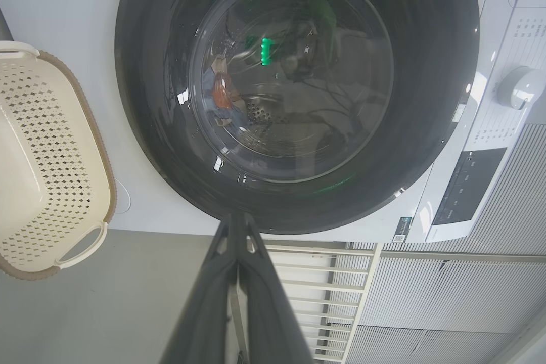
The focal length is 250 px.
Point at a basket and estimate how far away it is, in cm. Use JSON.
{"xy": [18, 190], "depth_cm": 42.7}
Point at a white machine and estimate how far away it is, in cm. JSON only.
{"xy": [434, 213], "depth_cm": 43.4}
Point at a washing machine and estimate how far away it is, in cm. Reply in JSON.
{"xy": [321, 114], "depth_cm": 38.7}
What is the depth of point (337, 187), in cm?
40.6
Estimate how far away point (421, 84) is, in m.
0.306
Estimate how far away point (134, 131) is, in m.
0.398
